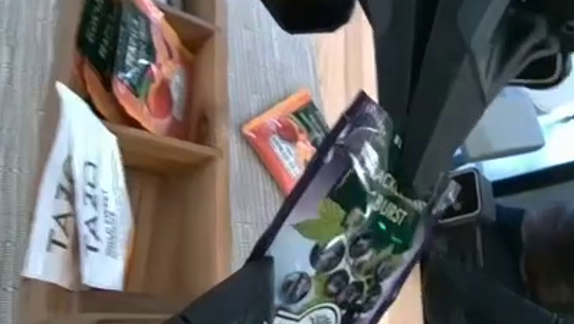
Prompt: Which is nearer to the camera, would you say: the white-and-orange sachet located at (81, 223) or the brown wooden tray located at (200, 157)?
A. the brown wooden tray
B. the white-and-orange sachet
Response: B.

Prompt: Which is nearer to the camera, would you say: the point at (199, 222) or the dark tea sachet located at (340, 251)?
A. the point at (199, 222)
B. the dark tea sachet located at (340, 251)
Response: B.

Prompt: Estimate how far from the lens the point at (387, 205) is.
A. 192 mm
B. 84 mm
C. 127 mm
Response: C.

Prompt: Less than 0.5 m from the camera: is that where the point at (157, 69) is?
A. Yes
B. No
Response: A.

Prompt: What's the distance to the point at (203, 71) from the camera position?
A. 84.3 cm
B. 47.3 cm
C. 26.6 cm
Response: C.

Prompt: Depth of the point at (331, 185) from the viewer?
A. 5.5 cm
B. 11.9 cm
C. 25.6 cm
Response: B.

